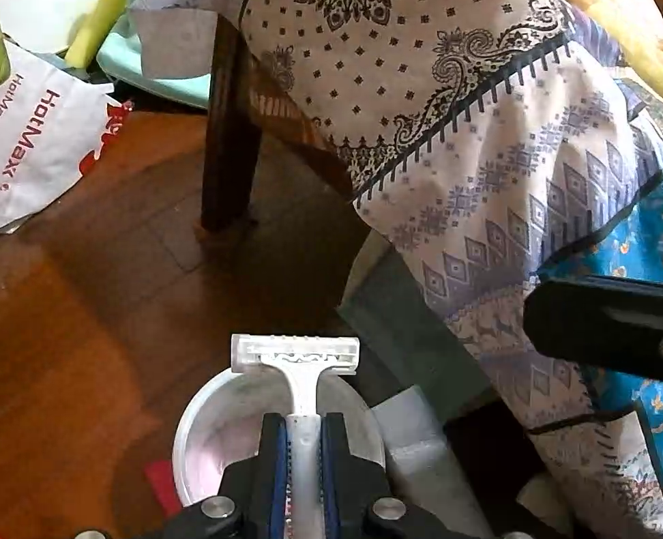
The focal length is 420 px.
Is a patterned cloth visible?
Yes
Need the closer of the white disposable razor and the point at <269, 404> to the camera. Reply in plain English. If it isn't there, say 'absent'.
Between the white disposable razor and the point at <269, 404>, the one that comes first in depth is the white disposable razor.
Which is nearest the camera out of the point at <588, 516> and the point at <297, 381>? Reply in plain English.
In the comparison between the point at <588, 516> and the point at <297, 381>, the closer to the camera is the point at <297, 381>.
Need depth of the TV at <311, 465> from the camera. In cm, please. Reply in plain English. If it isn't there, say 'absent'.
absent
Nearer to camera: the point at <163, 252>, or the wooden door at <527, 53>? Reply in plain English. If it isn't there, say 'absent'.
absent
